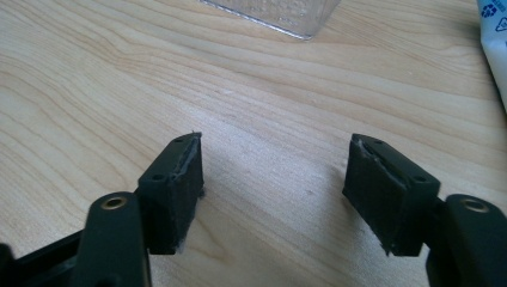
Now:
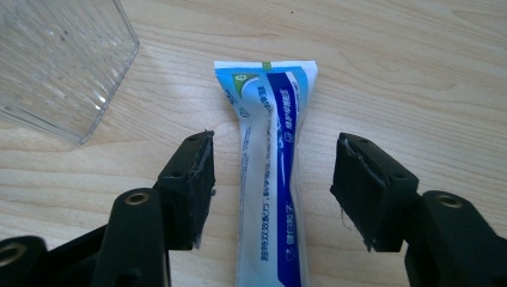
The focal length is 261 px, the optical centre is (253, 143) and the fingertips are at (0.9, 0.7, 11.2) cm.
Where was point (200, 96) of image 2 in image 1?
[425, 22]
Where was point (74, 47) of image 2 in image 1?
out of view
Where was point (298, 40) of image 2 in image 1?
out of view
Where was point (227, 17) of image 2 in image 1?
out of view
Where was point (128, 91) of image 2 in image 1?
[348, 8]
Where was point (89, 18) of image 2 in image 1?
out of view
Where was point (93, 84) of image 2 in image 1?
out of view
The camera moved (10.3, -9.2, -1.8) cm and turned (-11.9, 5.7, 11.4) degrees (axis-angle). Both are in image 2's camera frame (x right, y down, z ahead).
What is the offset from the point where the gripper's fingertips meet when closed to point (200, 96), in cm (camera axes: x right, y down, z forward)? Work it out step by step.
In image 1: (425, 22)
Lens distortion: small
Without the rotation = (425, 22) rotated by (11.9, -5.7, -11.4) degrees = (377, -76)
Disparity in x = 377 - 200 = 177 px
Pixels from centre = 377 - 253 = 124 px
Depth = (focal length * move right - pixels from centre * move ahead) / disparity = (261 * 10.3 - 124 * (-1.8)) / 177 = (2688.3 - (-223.2)) / 177 = 2911.5 / 177 = 16.4 cm
Right of the camera = (x - centre x) * depth / focal length = (200 - 253) * 16.4 / 261 = -3.3 cm
Down from the camera = (y - centre y) * depth / focal length = (96 - 143) * 16.4 / 261 = -3.0 cm
From the fingertips = (right, down, depth) - fingertips = (-3.3, -3.0, 16.4) - (0.9, 0.7, 11.2) = (-4.2, -3.7, 5.2) cm
If I closed now, would that point be between the fingertips? no
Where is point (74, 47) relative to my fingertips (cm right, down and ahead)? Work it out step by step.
In image 1: out of view, so can't triangulate
Depth: about 12.2 cm
Right of the camera = (x - centre x) * depth / focal length = (74 - 253) * 12.2 / 261 = -8.4 cm
Down from the camera = (y - centre y) * depth / focal length = (47 - 143) * 12.2 / 261 = -4.5 cm
From the fingertips = (right, down, depth) - fingertips = (-8.4, -4.5, 12.2) - (0.9, 0.7, 11.2) = (-9.3, -5.2, 1.0) cm
If I closed now, would that point be between the fingertips? no
